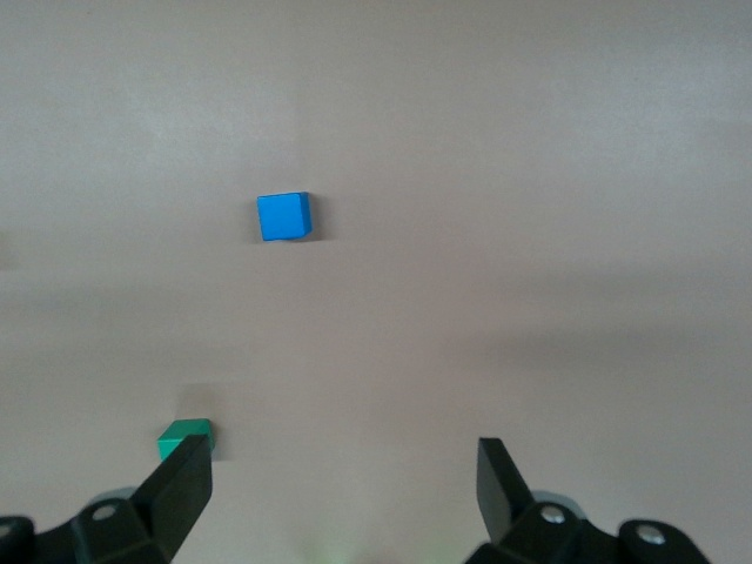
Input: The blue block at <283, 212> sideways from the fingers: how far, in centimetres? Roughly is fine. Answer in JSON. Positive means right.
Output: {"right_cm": -9}
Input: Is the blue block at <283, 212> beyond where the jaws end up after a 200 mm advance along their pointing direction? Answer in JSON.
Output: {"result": true}
